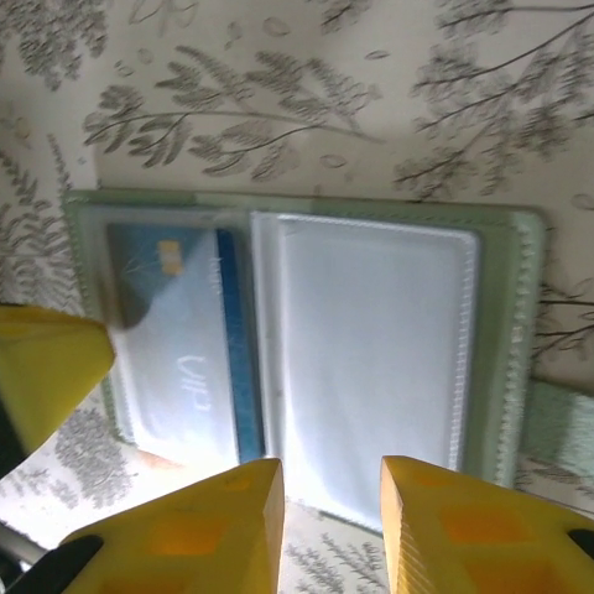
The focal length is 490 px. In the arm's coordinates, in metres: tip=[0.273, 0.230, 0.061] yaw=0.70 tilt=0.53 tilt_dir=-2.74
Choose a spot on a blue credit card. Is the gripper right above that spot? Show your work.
Blue credit card: pixel (183, 345)
Going straight down, the gripper lands at: (406, 390)
Error right in the picture ~ -0.081 m
Error up in the picture ~ -0.003 m
Picture right, in the arm's axes = (cos(yaw), sin(yaw)) = (cos(0.70), sin(0.70)) = (0.765, 0.644)
Picture up, in the arm's axes = (-sin(yaw), cos(yaw)) = (-0.644, 0.765)
Move = error right * picture right + error up * picture up = -0.081 * (0.765, 0.644) + (-0.003) * (-0.644, 0.765) = (-0.060, -0.054) m
Target = tip + move = (0.273, 0.230) + (-0.060, -0.054) = (0.213, 0.176) m
Distance to move = sqrt((-0.060)**2 + (-0.054)**2) = 0.081 m
Lined up (within 0.02 m)? 0.081 >= 0.02, so no
